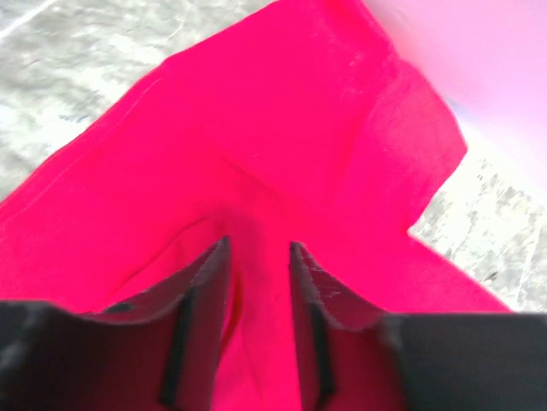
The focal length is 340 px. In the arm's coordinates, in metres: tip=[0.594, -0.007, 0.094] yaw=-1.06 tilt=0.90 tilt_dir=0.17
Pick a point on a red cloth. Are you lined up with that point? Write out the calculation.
Red cloth: at (289, 128)
Where the gripper would land if it went straight down: (221, 230)
Gap right in the picture ≈ 0.044 m
Gap up in the picture ≈ 0.066 m
Picture right, in the arm's axes = (cos(yaw), sin(yaw)) = (cos(-1.06), sin(-1.06)) = (0.489, -0.872)
Picture up, in the arm's axes = (-sin(yaw), cos(yaw)) = (0.872, 0.489)
Move = gap right × picture right + gap up × picture up = 0.044 × (0.489, -0.872) + 0.066 × (0.872, 0.489) = (0.079, -0.006) m
Target = tip + move = (0.594, -0.007) + (0.079, -0.006) = (0.673, -0.013) m
Length of the move = √(0.079² + (-0.006)²) = 0.079 m
Lined up (within 0.02 m)? 0.079 ≥ 0.02, so no
